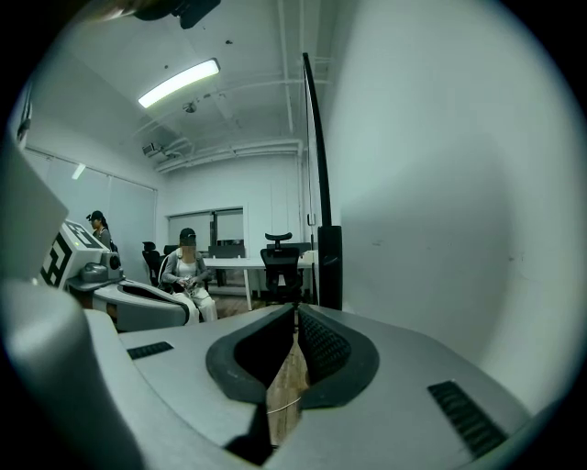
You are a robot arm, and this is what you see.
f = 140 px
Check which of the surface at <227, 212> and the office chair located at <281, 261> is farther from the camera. The surface at <227, 212>, by depth.
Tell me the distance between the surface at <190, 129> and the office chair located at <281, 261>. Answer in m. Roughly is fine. approx 3.7 m
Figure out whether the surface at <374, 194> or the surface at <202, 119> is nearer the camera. It's the surface at <374, 194>.
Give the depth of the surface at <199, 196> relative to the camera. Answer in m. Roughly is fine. The surface at <199, 196> sits about 2.7 m away.
